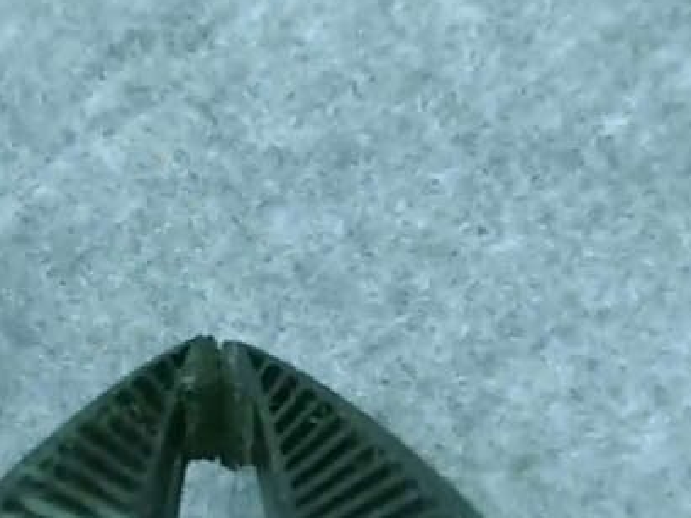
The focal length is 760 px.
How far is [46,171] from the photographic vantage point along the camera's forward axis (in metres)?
0.141

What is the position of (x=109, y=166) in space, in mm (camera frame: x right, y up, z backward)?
(-44, 17, -140)

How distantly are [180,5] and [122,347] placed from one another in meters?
0.065

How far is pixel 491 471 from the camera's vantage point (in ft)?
0.454

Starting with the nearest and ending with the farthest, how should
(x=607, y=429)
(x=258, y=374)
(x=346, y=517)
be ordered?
(x=346, y=517)
(x=258, y=374)
(x=607, y=429)

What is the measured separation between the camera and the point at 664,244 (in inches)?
5.35

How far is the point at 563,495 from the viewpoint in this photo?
138 millimetres

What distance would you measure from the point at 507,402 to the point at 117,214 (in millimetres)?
78

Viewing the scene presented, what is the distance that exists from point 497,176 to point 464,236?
12mm

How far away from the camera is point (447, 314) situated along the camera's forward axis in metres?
0.138

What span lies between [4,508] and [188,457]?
0.095ft

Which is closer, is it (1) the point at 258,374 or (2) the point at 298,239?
(1) the point at 258,374

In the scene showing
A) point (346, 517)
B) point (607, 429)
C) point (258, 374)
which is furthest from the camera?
point (607, 429)

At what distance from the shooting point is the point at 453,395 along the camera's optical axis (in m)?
0.138

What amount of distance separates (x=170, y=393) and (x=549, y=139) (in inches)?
3.06

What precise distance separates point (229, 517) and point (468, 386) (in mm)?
49

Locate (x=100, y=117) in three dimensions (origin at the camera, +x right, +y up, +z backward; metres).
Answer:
(-0.046, 0.027, -0.140)

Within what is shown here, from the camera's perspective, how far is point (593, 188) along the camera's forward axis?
0.446ft

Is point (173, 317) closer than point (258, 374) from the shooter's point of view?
No

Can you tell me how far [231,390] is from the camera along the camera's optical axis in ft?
0.373

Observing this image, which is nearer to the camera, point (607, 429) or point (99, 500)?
point (99, 500)

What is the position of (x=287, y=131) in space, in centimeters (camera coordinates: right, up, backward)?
(-1.1, 2.3, -13.8)

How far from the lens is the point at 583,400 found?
0.450 ft
